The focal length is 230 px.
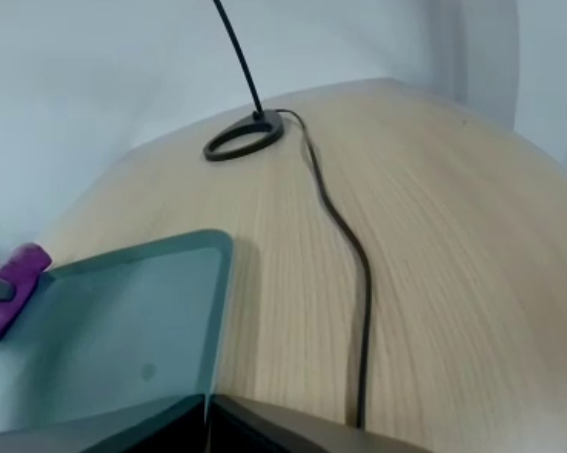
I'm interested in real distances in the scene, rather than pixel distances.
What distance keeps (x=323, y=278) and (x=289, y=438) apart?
10.0 centimetres

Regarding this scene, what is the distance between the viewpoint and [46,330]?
13.3 cm

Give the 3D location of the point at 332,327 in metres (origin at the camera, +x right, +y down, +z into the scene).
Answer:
(0.029, 0.053, 0.120)

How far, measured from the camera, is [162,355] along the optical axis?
116 mm

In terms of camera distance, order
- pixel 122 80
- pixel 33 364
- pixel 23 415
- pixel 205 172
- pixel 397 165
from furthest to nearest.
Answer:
pixel 122 80 > pixel 205 172 > pixel 397 165 > pixel 33 364 > pixel 23 415

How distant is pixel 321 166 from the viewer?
271 mm

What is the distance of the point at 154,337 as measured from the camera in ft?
0.410

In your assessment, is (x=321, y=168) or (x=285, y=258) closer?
(x=285, y=258)

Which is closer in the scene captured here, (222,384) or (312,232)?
(222,384)

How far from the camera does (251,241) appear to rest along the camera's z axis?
0.190 meters

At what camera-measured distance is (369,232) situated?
17.6 cm

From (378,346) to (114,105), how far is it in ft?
3.336

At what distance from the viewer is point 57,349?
0.117 m

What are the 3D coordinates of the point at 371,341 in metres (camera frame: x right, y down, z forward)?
(0.048, 0.056, 0.111)

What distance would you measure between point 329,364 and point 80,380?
0.171 m

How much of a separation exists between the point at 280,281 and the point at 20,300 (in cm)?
32.9

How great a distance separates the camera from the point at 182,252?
184 millimetres
